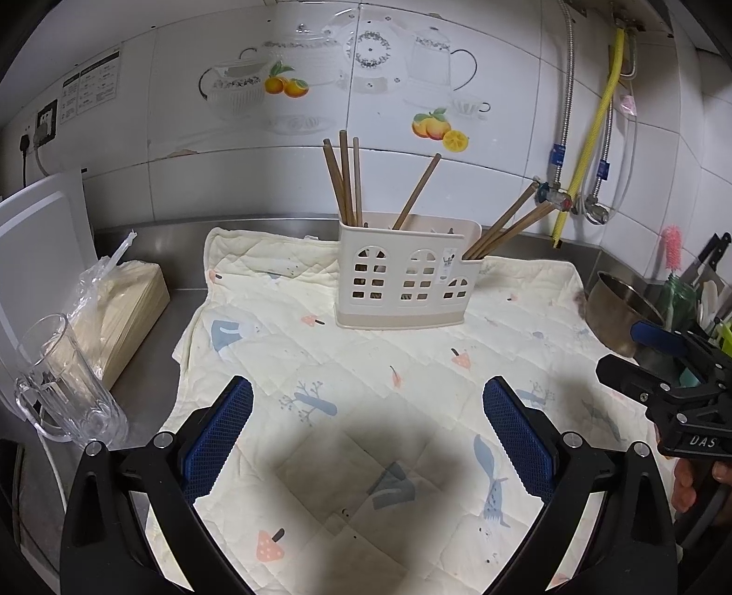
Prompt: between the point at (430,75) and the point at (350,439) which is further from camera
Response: The point at (430,75).

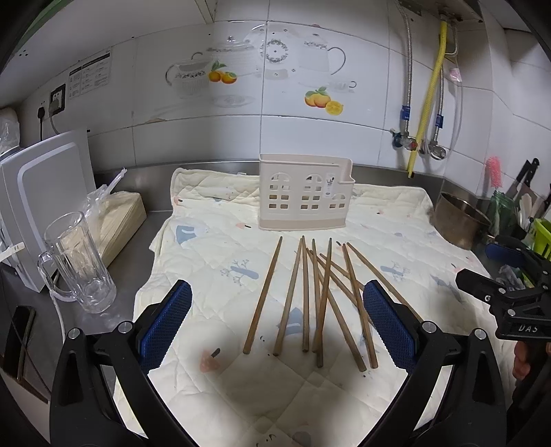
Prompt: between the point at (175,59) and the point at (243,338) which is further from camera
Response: The point at (175,59).

